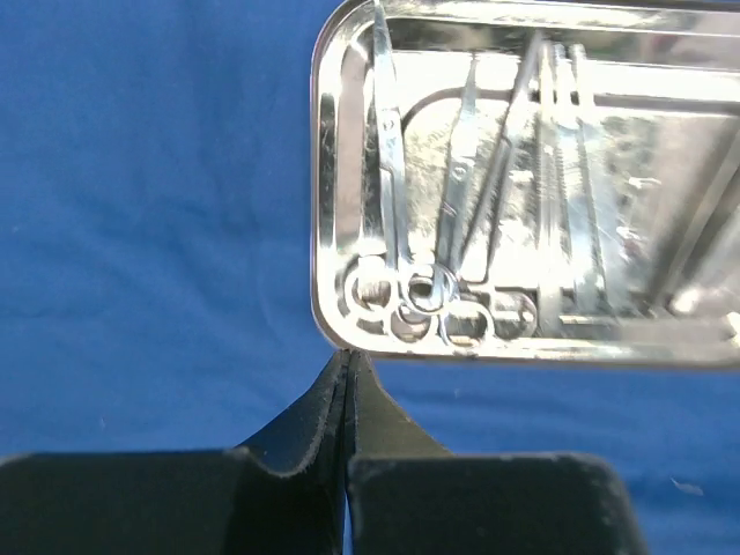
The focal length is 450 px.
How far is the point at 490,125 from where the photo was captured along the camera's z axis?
0.643 ft

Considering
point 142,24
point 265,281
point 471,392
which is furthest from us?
point 471,392

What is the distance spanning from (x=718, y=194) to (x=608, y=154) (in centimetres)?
5.8

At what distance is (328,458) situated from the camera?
70mm

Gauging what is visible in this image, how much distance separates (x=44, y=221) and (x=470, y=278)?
0.666 ft

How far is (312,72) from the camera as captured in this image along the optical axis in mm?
185

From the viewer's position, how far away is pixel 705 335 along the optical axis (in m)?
0.23

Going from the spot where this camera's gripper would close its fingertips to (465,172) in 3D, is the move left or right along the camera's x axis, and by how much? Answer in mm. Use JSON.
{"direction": "right", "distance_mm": 48}

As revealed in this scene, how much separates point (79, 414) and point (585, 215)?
28.7cm

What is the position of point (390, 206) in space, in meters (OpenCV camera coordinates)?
(0.006, -0.034, 0.208)

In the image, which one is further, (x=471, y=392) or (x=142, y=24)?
(x=471, y=392)

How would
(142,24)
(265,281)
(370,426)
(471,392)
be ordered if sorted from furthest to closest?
(471,392) > (265,281) > (142,24) > (370,426)

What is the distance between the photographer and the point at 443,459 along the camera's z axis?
1.31 inches

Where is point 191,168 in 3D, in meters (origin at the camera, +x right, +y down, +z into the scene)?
(-0.083, -0.050, 0.200)

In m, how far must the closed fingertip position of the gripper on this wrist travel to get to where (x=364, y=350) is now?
0.08

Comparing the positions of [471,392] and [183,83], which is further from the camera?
[471,392]

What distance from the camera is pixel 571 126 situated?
19.6 cm

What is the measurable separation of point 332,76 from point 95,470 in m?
0.18

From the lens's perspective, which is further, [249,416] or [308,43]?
[249,416]

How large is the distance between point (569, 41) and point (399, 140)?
0.262ft

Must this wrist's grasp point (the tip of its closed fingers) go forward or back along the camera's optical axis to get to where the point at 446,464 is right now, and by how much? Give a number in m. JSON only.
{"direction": "back", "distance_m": 0.115}

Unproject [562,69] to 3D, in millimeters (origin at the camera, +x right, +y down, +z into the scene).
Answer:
(78, -89, 188)

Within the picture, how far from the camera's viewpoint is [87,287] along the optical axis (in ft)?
0.72

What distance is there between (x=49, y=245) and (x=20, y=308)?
0.04 meters

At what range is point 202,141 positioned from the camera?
0.642 feet

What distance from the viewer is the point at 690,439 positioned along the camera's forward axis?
0.26 m

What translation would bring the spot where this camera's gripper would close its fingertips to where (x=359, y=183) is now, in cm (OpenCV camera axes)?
(0.0, -6.9, 5.6)
